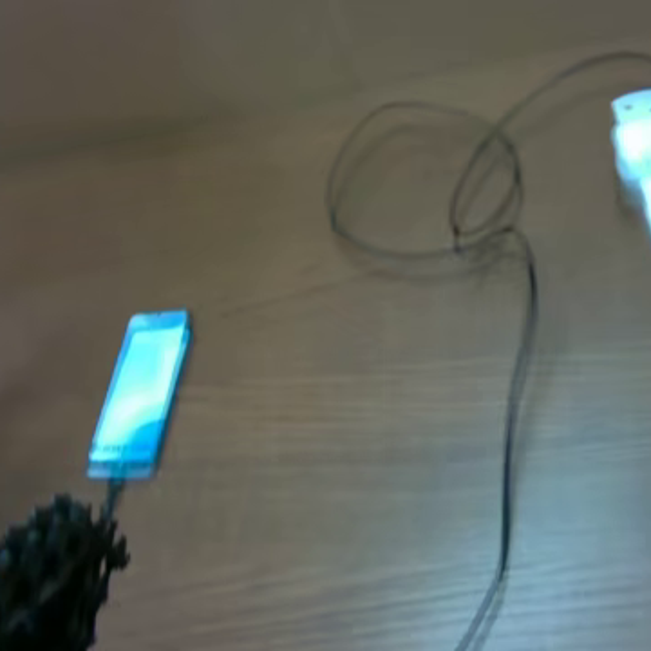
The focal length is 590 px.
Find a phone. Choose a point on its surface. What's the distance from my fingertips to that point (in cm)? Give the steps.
Where the fingertips would meet: at (404, 538), depth ≈ 9.5 cm
Phone: at (140, 398), depth ≈ 57.7 cm
Ahead = object depth - fingertip depth = 57.7 - 9.5 = 48.2 cm
Right of the fingertips ≈ -26.2 cm
Down from the fingertips ≈ 4.0 cm
Straight-line distance = √(ahead² + right² + down²) = √(48.2² + (-26.2)² + 4.0²) = 55.0 cm
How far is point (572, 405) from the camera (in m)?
0.47
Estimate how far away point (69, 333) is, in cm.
65.8
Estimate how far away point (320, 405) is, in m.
0.53
